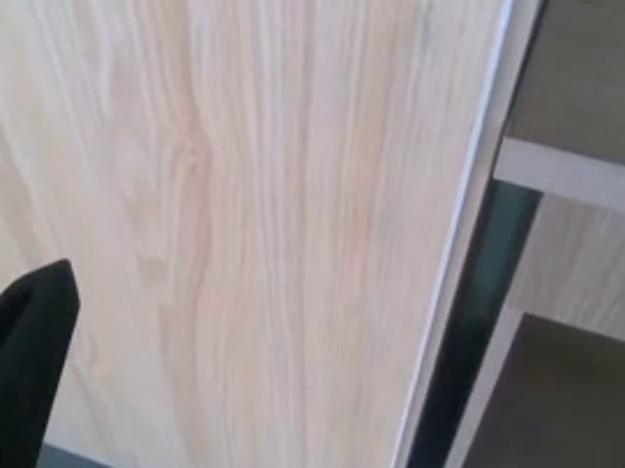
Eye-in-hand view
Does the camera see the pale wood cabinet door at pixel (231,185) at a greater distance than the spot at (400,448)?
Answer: No
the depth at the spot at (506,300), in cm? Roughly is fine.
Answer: About 47 cm
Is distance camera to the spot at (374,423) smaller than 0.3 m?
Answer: No
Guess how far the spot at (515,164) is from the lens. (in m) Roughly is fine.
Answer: About 0.37 m
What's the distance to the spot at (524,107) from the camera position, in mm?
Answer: About 382 mm
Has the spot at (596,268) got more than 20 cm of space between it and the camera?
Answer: Yes
